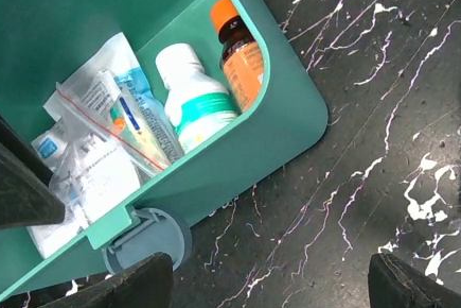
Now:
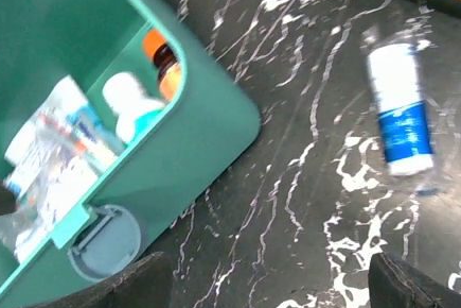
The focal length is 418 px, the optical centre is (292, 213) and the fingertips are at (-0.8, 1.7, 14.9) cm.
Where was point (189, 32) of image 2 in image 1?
[263, 3]
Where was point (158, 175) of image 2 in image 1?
[209, 177]
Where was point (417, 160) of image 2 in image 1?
out of view
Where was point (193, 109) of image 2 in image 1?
[266, 117]
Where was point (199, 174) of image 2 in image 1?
[251, 172]
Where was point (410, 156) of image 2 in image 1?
out of view
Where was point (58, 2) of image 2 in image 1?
out of view
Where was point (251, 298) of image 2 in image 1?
out of view
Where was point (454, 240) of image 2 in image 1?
out of view
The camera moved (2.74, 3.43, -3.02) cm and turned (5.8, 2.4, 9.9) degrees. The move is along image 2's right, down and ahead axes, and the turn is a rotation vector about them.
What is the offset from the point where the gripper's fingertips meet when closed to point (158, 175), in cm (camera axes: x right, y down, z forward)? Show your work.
Same point in image 1: (209, 177)
Lens distortion: small
Corrected for the turn = (209, 177) rotated by (-5.8, -2.4, -9.9) degrees = (190, 235)
Disparity in y = 235 − 175 = 60 px
Pixels from centre = 235 − 213 = 22 px
Depth = (focal length × move down − pixels from centre × move ahead) / disparity = (418 × 3.43 − 22 × (-3.02)) / 60 = (1433.74 − (-66.44)) / 60 = 1500.18 / 60 = 25.0 cm
Right of the camera = (x − centre x) × depth / focal length = (158 − 292) × 25.0 / 418 = -8.0 cm
Down from the camera = (y − centre y) × depth / focal length = (175 − 213) × 25.0 / 418 = -2.3 cm
Offset = (right, down, depth) − fingertips = (-8.0, -2.3, 25.0) − (-0.8, 1.7, 14.9) = (-7.2, -4.0, 10.1) cm
If I closed now, would that point be between the fingertips? no
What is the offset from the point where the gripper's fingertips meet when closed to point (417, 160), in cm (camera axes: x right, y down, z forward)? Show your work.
Same point in image 1: out of view, so can't triangulate
Depth ≈ 26.2 cm
Right of the camera = (x − centre x) × depth / focal length = (417 − 292) × 26.2 / 418 = 7.8 cm
Down from the camera = (y − centre y) × depth / focal length = (160 − 213) × 26.2 / 418 = -3.3 cm
Offset = (right, down, depth) − fingertips = (7.8, -3.3, 26.2) − (-0.8, 1.7, 14.9) = (8.6, -5.0, 11.3) cm
If I closed now, would that point be between the fingertips? no
